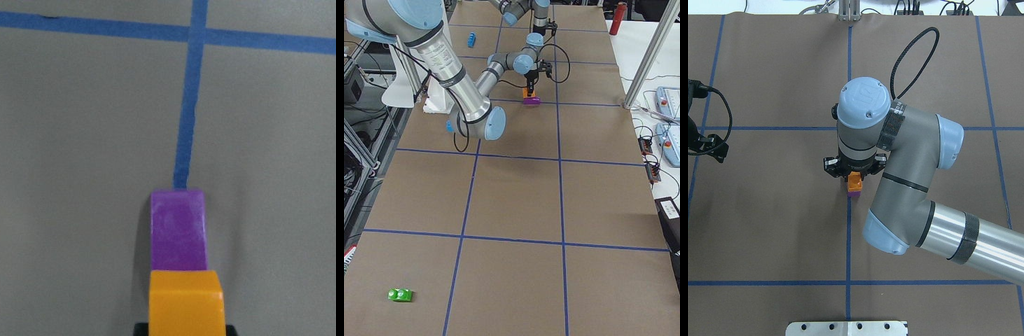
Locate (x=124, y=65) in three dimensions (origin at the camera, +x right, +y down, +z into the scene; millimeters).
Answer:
(-28, -65, 205)

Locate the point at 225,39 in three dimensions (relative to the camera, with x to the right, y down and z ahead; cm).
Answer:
(3.6, -8.0, 20.2)

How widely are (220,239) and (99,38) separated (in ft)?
0.490

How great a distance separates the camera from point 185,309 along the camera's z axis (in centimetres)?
13.1

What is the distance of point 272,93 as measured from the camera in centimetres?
20.3

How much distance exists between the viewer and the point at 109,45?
8.05 inches

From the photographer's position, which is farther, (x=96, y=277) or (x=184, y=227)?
(x=96, y=277)

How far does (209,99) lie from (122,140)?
0.061 m

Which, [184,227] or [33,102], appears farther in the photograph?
[33,102]

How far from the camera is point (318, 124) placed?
203 mm

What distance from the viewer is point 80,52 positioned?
0.205 meters

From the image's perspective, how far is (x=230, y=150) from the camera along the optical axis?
0.674ft

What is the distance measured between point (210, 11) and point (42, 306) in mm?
220

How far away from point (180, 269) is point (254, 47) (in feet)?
0.460

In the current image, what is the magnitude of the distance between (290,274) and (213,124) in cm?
10.7

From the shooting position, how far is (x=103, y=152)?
0.681 feet

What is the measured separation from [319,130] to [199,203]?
0.294 ft

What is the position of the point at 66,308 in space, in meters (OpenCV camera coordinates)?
(-0.067, 0.093, 0.213)

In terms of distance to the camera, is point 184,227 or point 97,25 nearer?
point 184,227

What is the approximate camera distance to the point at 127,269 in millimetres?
210

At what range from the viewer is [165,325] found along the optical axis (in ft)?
0.426
